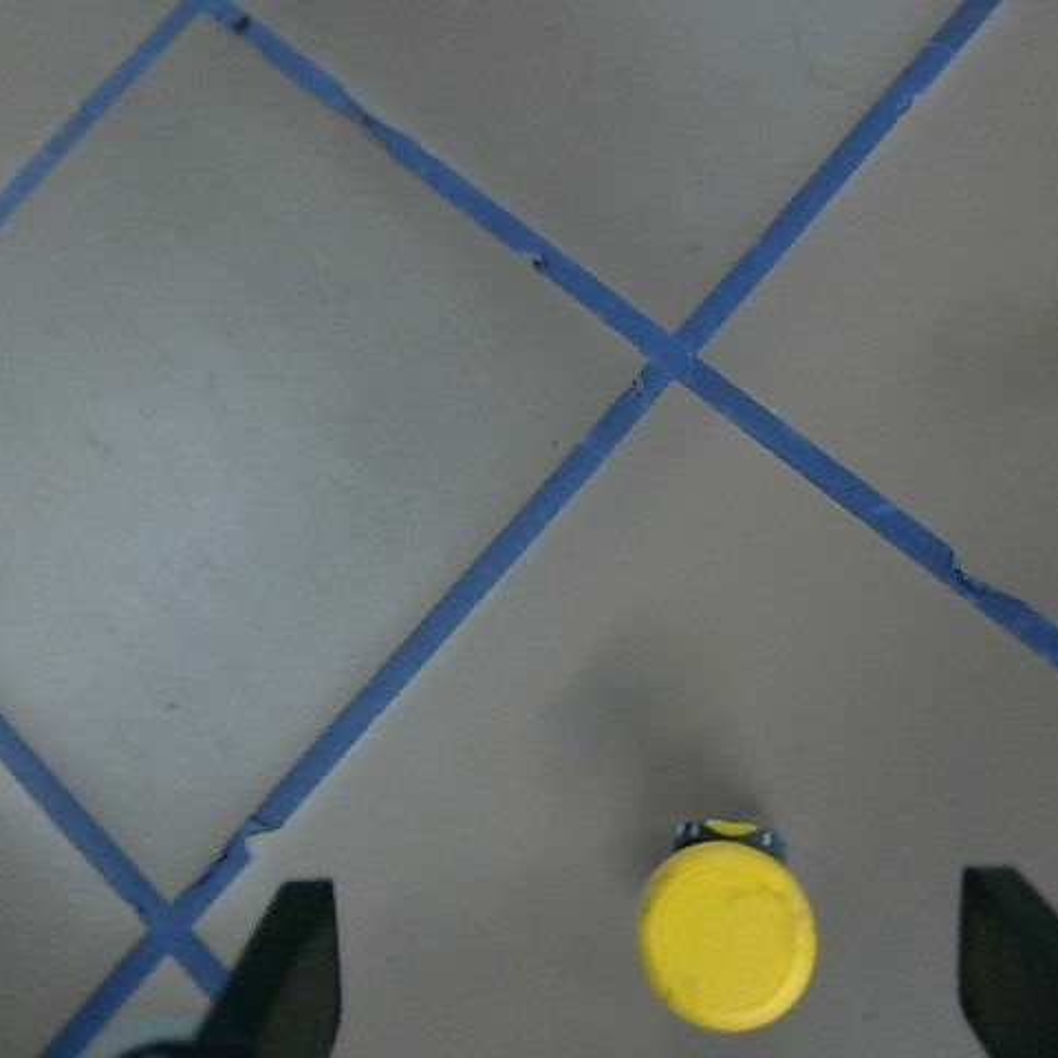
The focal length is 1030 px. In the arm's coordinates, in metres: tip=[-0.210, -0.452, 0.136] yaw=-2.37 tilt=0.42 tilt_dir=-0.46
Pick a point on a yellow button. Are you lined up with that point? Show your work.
Yellow button: at (726, 935)
Going straight down, the gripper lands at: (678, 873)
Offset right in the image ≈ 0.011 m
Offset up in the image ≈ -0.015 m
Image right, in the arm's axes = (cos(yaw), sin(yaw)) = (cos(-2.37), sin(-2.37)) = (-0.717, -0.697)
Image up, in the arm's axes = (-sin(yaw), cos(yaw)) = (0.697, -0.717)
Move = offset right × image right + offset up × image up = 0.011 × (-0.717, -0.697) + (-0.015) × (0.697, -0.717) = (-0.018, 0.003) m
Target = tip + move = (-0.210, -0.452) + (-0.018, 0.003) = (-0.228, -0.449) m
Length of the move = √((-0.018)² + 0.003²) = 0.018 m
Lined up (within 0.02 m)? 0.018 < 0.02, so yes
